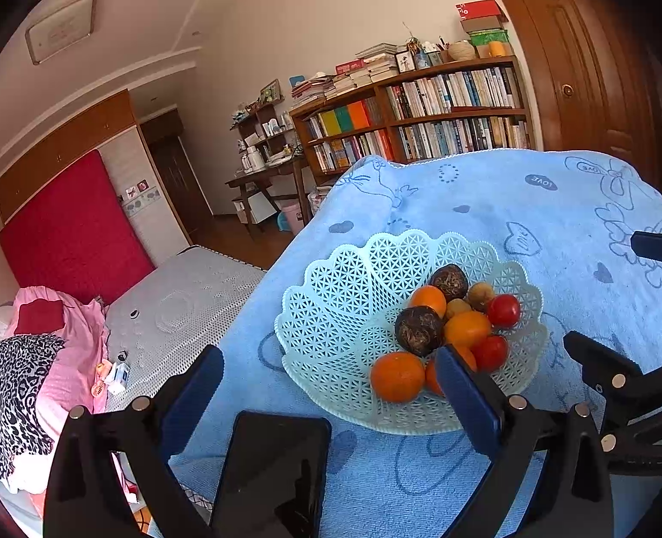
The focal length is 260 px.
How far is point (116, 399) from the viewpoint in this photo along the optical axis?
0.715m

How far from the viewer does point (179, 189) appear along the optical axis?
468.9cm

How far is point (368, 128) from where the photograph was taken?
1514 millimetres

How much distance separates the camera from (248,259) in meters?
2.497

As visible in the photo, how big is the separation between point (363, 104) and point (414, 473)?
1815 mm

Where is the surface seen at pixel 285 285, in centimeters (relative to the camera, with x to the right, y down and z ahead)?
(-4.9, 1.8, 28.4)

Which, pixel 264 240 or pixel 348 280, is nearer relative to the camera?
pixel 348 280

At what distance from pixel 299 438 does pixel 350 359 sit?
3.25 inches

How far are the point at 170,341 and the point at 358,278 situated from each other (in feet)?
3.535

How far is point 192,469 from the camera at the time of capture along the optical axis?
144mm

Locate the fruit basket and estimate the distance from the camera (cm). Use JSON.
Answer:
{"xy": [330, 293], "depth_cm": 26.3}

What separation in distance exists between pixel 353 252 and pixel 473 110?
4.136 feet

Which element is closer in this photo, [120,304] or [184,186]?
[120,304]

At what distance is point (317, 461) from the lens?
148mm

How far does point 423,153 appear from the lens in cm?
138.7

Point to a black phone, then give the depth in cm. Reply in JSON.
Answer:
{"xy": [274, 478], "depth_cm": 13.8}

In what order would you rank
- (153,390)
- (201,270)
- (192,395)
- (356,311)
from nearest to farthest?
(192,395)
(356,311)
(153,390)
(201,270)

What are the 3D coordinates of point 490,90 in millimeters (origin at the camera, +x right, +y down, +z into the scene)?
(780, -871, 891)

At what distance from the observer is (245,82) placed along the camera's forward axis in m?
2.275
